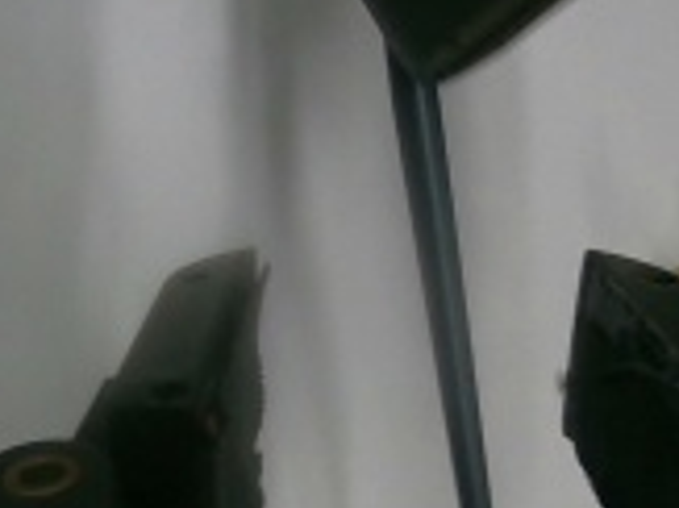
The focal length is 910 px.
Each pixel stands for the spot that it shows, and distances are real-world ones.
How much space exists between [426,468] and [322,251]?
0.066 metres

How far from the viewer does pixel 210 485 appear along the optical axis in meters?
0.074

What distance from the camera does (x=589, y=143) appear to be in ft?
1.088

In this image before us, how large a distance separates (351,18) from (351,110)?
0.089 feet

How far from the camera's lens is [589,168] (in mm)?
329

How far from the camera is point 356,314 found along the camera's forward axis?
23.6 centimetres

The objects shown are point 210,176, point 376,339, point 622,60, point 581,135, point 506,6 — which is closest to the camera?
point 506,6

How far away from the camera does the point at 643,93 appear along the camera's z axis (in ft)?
1.204

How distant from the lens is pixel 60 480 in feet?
0.220

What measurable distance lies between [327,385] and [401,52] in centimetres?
10.3

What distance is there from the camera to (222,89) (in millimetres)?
219

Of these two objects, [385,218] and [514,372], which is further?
[514,372]

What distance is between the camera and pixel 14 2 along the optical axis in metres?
0.185

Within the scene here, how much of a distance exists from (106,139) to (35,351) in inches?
1.92

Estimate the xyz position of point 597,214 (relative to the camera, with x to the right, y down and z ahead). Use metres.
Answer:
(0.093, -0.014, 0.328)

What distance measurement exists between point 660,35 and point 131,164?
272 mm

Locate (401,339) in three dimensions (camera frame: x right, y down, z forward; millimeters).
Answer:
(17, 23, 247)

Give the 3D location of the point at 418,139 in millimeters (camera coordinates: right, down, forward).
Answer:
(13, -19, 154)

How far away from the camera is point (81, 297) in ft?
0.605

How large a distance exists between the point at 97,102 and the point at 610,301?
134 mm

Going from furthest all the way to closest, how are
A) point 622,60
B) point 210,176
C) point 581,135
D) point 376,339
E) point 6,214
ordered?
point 622,60, point 581,135, point 376,339, point 210,176, point 6,214

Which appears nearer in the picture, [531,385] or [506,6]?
[506,6]

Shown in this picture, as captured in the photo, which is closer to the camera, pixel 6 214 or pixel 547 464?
pixel 6 214
